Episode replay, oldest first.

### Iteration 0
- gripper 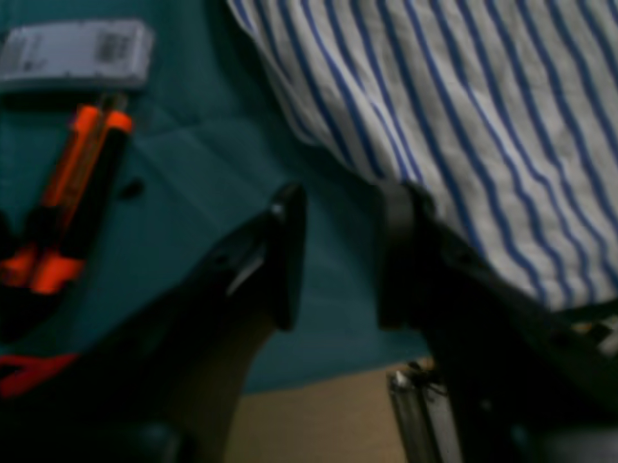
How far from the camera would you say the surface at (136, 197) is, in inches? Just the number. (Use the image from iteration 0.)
10.0
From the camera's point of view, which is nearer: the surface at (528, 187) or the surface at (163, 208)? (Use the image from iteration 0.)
surface at (528, 187)

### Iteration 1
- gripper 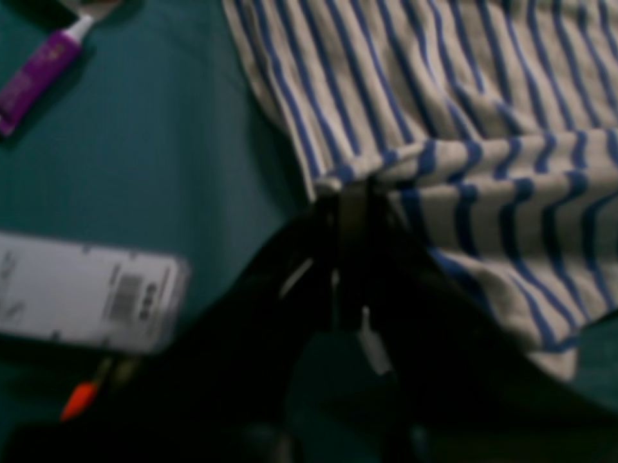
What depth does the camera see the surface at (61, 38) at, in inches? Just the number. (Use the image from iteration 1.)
9.2
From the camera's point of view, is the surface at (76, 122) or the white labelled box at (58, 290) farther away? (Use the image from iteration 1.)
surface at (76, 122)

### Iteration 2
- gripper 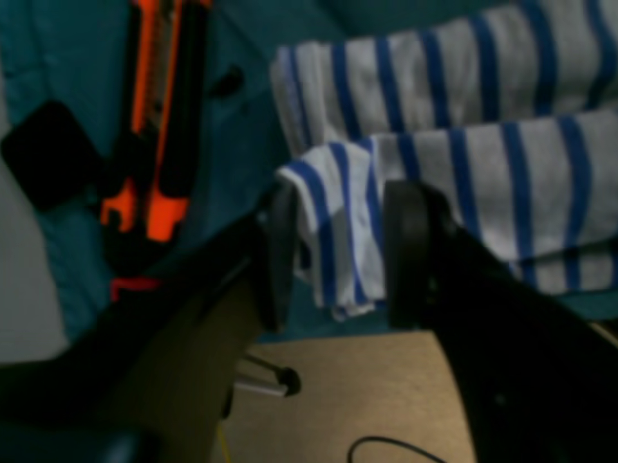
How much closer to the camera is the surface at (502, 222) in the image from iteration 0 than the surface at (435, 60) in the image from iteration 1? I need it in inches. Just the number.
1.2
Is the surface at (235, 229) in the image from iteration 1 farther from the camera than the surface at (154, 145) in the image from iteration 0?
No

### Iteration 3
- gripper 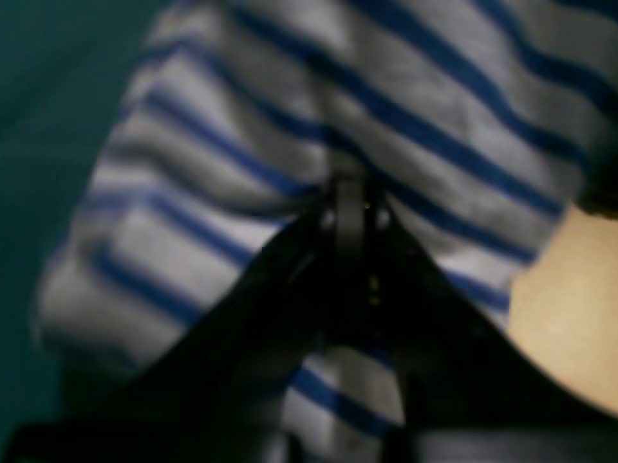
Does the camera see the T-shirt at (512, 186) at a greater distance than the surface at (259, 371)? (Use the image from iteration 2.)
No
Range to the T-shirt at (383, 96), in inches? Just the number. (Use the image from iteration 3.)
4.8
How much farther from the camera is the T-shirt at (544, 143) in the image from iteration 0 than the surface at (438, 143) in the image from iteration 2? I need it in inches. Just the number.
2.3
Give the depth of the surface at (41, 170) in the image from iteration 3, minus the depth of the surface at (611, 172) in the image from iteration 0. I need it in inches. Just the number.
-2.4
